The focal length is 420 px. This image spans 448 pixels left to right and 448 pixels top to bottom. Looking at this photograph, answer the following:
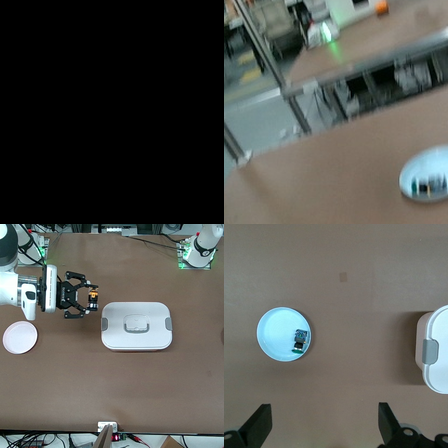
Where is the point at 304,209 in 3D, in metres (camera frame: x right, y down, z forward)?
(-0.080, 0.255, 1.096)

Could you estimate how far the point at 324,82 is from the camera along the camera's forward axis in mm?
2092

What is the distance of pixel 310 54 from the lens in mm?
2518

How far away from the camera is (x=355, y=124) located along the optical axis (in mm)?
1423

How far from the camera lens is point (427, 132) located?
1180mm

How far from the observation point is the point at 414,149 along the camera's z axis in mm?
1128

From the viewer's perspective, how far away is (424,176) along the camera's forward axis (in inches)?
38.15

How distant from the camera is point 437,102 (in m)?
1.321

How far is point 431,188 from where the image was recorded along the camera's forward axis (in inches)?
36.21

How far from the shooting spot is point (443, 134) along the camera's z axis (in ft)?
3.722
